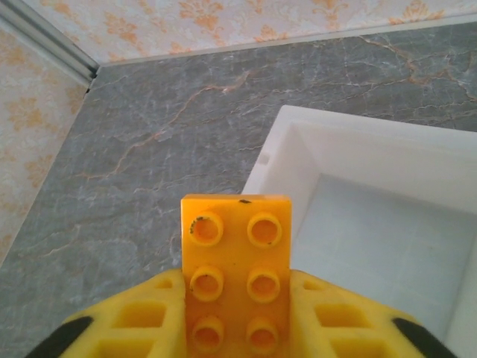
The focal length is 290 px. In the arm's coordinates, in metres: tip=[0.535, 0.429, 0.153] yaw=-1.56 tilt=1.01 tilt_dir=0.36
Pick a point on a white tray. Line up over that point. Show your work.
White tray: pixel (381, 190)
Going straight down, the gripper lands at: (242, 286)
Gap right in the picture ≈ 0.046 m
Gap up in the picture ≈ 0.070 m
Picture right, in the arm's axes = (cos(yaw), sin(yaw)) = (cos(-1.56), sin(-1.56)) = (0.011, -1.000)
Picture up, in the arm's axes = (-sin(yaw), cos(yaw)) = (1.000, 0.011)
Move = gap right × picture right + gap up × picture up = 0.046 × (0.011, -1.000) + 0.070 × (1.000, 0.011) = (0.071, -0.045) m
New position = tip + move = (0.535, 0.429) + (0.071, -0.045) = (0.606, 0.384) m
Distance to move = √(0.071² + (-0.045)²) = 0.084 m
Lined up already (within 0.02 m)? 0.084 ≥ 0.02, so no
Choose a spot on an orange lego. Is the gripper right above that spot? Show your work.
Orange lego: pixel (235, 235)
Going straight down, the gripper lands at: (242, 286)
Gap right in the picture ≈ 0.008 m (measured parallel to the ground, though from here the point appears left of the landing spot)
Gap up in the picture ≈ 0.011 m
Picture right, in the arm's axes = (cos(yaw), sin(yaw)) = (cos(-1.56), sin(-1.56)) = (0.011, -1.000)
Picture up, in the arm's axes = (-sin(yaw), cos(yaw)) = (1.000, 0.011)
Move = gap right × picture right + gap up × picture up = 0.008 × (0.011, -1.000) + 0.011 × (1.000, 0.011) = (0.011, -0.008) m
New position = tip + move = (0.535, 0.429) + (0.011, -0.008) = (0.546, 0.421) m
Distance to move = √(0.011² + (-0.008)²) = 0.014 m
Lined up (within 0.02 m)? 0.014 < 0.02, so yes
